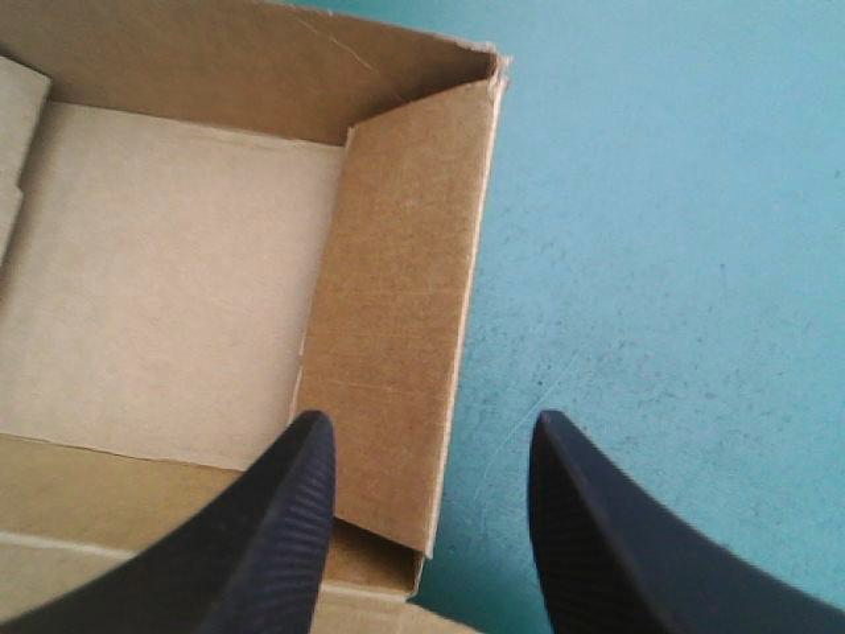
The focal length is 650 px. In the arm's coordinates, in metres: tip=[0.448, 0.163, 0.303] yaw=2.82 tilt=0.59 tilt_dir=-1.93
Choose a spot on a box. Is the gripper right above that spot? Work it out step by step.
Box: pixel (242, 184)
Where the gripper would land: (409, 445)
Error right in the image ≈ -0.093 m
Error up in the image ≈ 0.133 m
Image right, in the arm's axes = (cos(yaw), sin(yaw)) = (cos(2.82), sin(2.82)) = (-0.949, 0.316)
Image up, in the arm's axes = (-sin(yaw), cos(yaw)) = (-0.316, -0.949)
Move = error right × image right + error up × image up = -0.093 × (-0.949, 0.316) + 0.133 × (-0.316, -0.949) = (0.046, -0.156) m
Target = tip + move = (0.448, 0.163) + (0.046, -0.156) = (0.494, 0.007) m
Distance to move = √(0.046² + (-0.156)²) = 0.163 m
Lined up (within 0.02 m)? 0.163 ≥ 0.02, so no
